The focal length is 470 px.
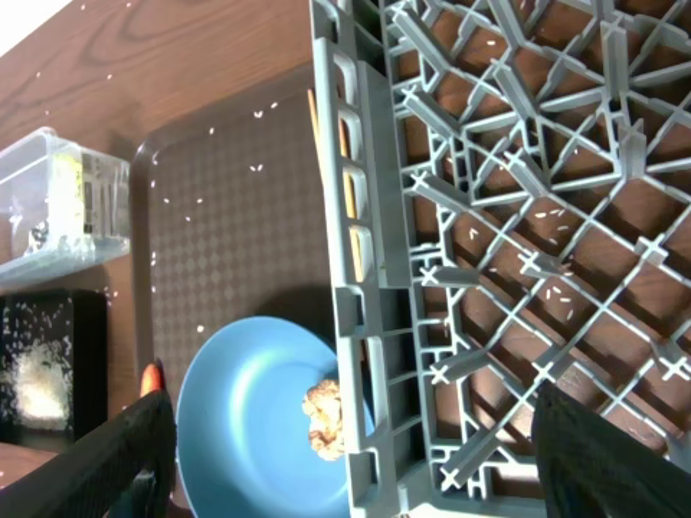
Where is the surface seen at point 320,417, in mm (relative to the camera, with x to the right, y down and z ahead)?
(-19, 123, 361)

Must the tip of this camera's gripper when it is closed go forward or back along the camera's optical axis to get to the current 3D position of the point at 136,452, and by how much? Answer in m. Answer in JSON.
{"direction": "back", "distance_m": 0.020}

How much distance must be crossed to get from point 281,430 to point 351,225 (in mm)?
213

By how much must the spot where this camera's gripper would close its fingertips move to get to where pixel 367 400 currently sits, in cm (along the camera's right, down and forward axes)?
(1.2, 5.5, 20.1)

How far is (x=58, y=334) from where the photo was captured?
0.560m

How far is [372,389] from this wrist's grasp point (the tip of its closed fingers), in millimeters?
205

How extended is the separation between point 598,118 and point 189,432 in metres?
0.399

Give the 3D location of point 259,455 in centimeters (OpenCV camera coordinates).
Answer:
(-7.6, 17.4, 41.6)

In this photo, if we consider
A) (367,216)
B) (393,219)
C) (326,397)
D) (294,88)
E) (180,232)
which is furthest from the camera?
(180,232)

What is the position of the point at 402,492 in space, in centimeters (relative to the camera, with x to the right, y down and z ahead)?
(3.6, 14.5, 28.9)

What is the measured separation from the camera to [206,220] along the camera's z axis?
1.560 feet

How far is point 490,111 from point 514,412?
27.6cm

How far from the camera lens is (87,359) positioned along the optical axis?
53.7 cm

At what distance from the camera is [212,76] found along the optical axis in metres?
0.491

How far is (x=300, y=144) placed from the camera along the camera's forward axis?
0.416 m

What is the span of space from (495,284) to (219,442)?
28.0 cm

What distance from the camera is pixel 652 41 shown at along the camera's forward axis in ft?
0.862

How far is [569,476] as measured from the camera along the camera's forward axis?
0.224 feet

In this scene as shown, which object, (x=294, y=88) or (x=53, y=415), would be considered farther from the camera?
(x=53, y=415)

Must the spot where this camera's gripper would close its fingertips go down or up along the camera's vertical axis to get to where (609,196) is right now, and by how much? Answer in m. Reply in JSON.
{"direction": "up", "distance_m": 0.072}

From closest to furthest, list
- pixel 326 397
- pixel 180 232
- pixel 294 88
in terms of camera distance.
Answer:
pixel 326 397 < pixel 294 88 < pixel 180 232

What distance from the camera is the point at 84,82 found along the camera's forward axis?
62.4 cm

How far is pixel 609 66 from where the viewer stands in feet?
0.783

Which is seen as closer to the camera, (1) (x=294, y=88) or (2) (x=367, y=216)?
(2) (x=367, y=216)

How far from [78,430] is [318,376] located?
311 millimetres

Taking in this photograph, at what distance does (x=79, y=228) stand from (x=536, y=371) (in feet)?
1.456

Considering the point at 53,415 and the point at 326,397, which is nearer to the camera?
the point at 326,397
